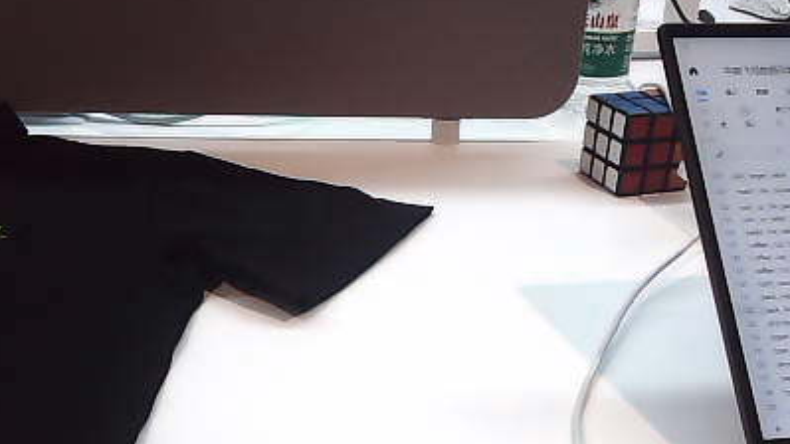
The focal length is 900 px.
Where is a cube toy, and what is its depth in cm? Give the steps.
Pixel: (630, 153)
Edge pixels: (626, 92), (633, 192)
Apparent span = √((633 - 626)² + (192 - 92)²) = 100 px
Real span ≈ 7.1 cm
Distance from the camera = focal length × real span / apparent span = 900 × 7.1 / 100 = 63.9 cm
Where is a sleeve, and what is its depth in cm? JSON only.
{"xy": [288, 240], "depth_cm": 55.2}
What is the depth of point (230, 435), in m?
0.380
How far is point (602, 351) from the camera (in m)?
0.450
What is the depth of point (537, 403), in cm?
41.0
